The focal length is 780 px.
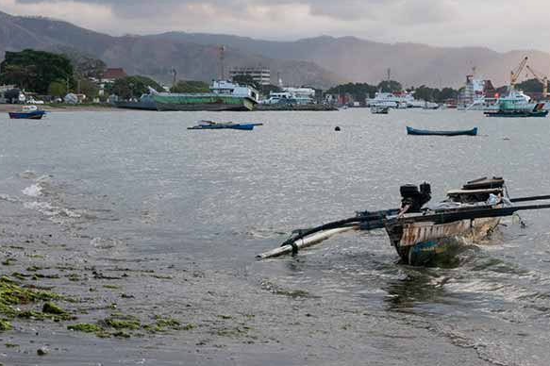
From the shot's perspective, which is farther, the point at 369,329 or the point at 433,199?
the point at 433,199

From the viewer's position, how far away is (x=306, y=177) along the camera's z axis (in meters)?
45.6

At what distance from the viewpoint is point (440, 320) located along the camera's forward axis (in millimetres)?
13829

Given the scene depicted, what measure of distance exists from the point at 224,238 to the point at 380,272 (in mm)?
6450

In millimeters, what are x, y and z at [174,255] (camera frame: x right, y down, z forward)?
(-2587, 1870, 20367)

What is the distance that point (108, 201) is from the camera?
32.7 m

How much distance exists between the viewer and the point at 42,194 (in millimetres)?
33964

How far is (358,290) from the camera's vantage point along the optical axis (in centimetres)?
1643

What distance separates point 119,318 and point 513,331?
21.7 ft

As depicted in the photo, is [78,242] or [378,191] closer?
[78,242]

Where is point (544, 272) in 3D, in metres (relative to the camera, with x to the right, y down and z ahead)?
(6.57, 2.18, 18.42)

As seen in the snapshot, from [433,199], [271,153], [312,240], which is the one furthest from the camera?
[271,153]

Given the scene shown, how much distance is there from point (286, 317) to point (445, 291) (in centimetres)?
437

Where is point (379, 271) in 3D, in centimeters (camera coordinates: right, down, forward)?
(253, 213, 1858)

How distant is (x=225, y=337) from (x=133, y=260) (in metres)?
7.62

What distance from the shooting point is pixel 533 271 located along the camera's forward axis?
60.7 ft

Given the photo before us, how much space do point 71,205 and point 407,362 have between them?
73.3ft

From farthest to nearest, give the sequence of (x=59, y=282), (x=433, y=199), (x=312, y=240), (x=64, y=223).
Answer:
1. (x=433, y=199)
2. (x=64, y=223)
3. (x=312, y=240)
4. (x=59, y=282)

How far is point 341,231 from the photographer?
19.3 meters

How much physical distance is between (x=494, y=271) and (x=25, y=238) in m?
12.2

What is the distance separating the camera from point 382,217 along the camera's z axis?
19.6 metres

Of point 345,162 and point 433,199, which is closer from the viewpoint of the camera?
point 433,199

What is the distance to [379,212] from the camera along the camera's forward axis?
66.5ft
